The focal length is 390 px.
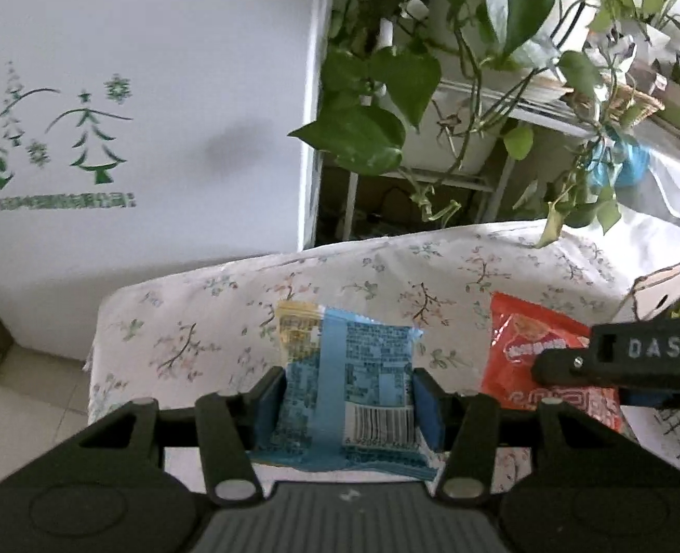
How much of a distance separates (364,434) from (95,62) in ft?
0.993

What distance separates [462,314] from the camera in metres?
0.310

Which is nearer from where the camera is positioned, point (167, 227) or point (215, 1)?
point (215, 1)

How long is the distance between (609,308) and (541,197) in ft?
0.550

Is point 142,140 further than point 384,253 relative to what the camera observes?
No

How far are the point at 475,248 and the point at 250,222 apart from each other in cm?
23.0

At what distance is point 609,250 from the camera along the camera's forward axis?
1.375 feet

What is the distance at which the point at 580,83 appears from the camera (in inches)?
9.01

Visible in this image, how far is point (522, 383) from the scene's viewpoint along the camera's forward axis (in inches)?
7.01

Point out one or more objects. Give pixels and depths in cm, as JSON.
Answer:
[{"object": "blue snack packet", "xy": [349, 387], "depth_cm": 13.3}, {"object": "table", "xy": [229, 320], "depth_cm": 28.8}]

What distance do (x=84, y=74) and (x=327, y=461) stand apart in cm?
30.8

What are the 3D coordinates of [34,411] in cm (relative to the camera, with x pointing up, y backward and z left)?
(-21.2, -44.6, 49.1)

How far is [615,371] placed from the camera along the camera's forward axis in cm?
10.0

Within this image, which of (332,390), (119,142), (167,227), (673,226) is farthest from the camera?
(673,226)

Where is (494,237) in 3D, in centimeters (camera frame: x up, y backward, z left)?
(4.5, -41.1, -17.4)

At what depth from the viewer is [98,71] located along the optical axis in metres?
0.220

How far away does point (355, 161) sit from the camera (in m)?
0.235

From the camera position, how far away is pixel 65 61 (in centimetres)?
20.9
